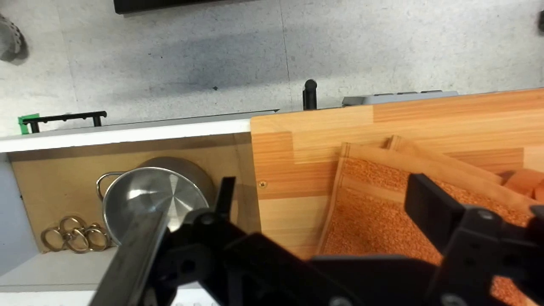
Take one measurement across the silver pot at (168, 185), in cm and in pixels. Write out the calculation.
Physical size ≈ 12.2 cm
Edge pixels: (102, 211), (211, 181)
Size in the image = √((211 - 102)² + (211 - 181)²) = 113 px
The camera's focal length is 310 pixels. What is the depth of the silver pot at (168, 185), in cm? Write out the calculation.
Depth = focal length · physical size / size in the image = 310 · 12.2 / 113 = 33.5 cm
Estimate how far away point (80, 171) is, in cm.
39.7
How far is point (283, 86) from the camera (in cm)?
84.5
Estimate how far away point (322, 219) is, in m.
0.286
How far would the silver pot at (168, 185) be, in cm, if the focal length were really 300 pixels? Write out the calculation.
Depth = focal length · physical size / size in the image = 300 · 12.2 / 113 = 32.4 cm
